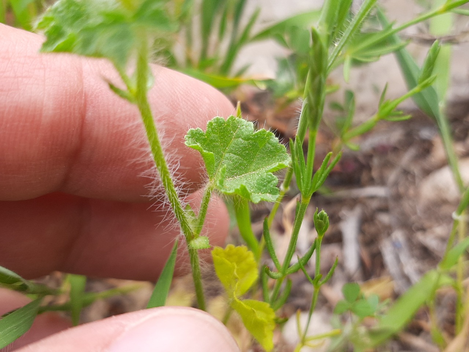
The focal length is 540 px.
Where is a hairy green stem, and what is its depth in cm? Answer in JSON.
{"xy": [163, 165], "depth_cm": 5.9}
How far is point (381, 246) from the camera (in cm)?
11.0
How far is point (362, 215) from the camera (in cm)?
11.7
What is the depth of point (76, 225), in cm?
10.4
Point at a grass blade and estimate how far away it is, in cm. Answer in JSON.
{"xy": [425, 100], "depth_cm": 9.4}
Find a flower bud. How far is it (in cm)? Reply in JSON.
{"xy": [321, 222], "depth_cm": 6.0}
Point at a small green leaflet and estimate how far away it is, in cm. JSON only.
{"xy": [240, 158], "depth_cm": 6.3}
